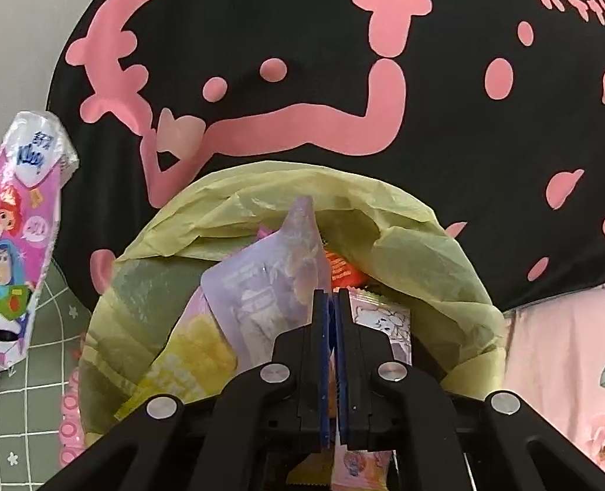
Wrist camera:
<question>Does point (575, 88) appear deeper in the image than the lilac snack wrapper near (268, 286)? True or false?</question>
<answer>True.</answer>
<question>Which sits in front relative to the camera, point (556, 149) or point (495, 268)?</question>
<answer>point (556, 149)</answer>
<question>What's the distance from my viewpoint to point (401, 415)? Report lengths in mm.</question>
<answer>72</answer>
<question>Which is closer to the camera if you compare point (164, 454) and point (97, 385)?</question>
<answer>point (164, 454)</answer>
